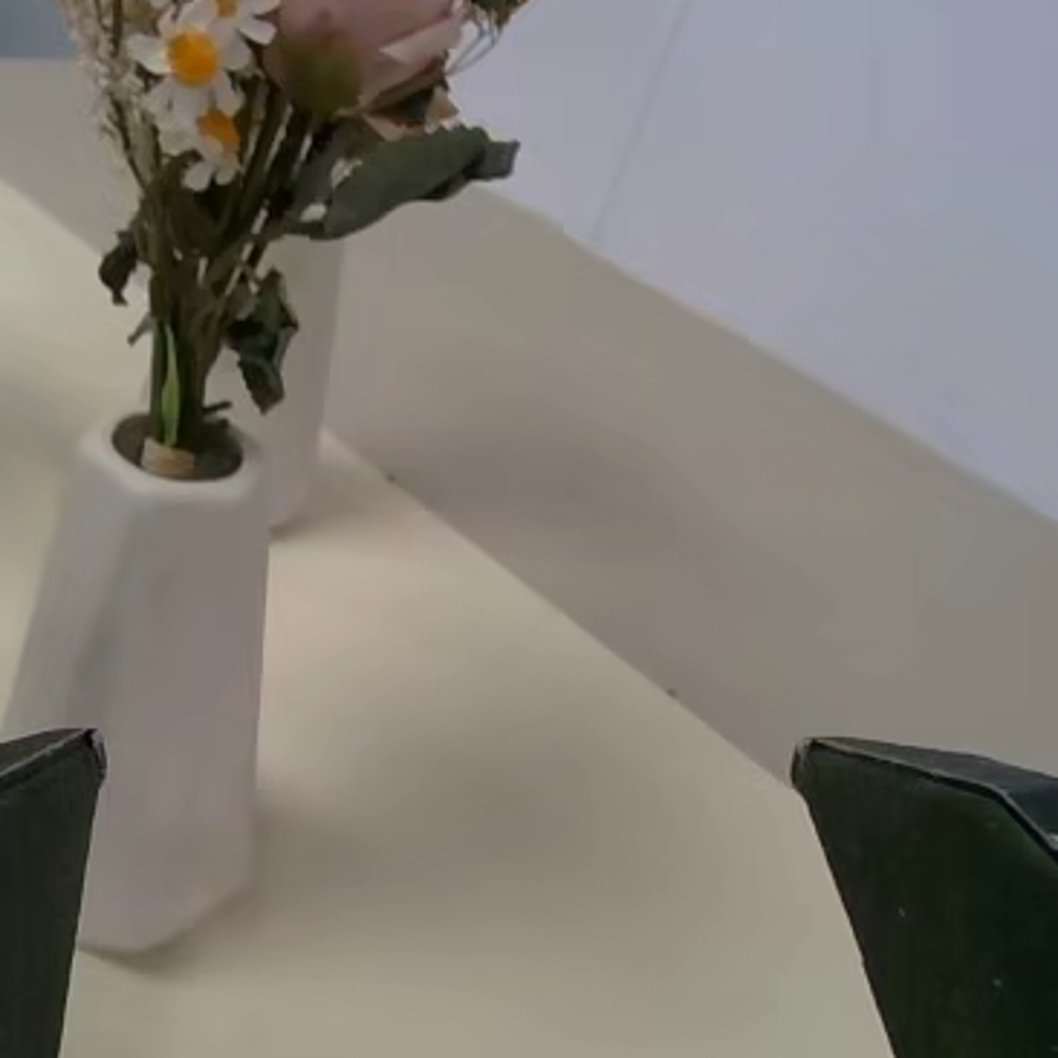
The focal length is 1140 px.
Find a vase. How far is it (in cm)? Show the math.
Location: (143, 643)
Edge pixels: (15, 681), (257, 692)
Size in the image = √((257 - 15)² + (692 - 681)²) = 242 px
True size ≈ 5.6 cm
Depth = focal length · true size / size in the image = 1140 · 5.6 / 242 = 26.4 cm
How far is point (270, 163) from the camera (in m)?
0.208
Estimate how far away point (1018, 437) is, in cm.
65.9
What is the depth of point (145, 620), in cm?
24.2
